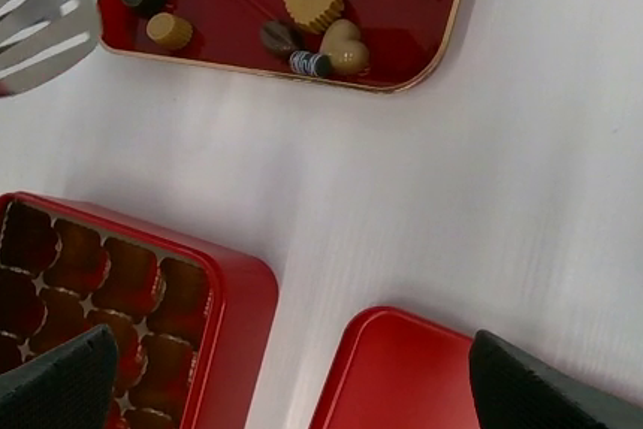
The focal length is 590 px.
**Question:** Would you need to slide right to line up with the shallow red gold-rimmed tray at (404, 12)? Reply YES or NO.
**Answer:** YES.

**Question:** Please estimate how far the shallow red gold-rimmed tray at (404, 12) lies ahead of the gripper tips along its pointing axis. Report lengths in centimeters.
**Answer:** 21.4

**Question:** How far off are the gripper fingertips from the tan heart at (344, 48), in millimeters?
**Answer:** 206

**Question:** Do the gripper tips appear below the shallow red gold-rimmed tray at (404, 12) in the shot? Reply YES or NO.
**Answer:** YES.

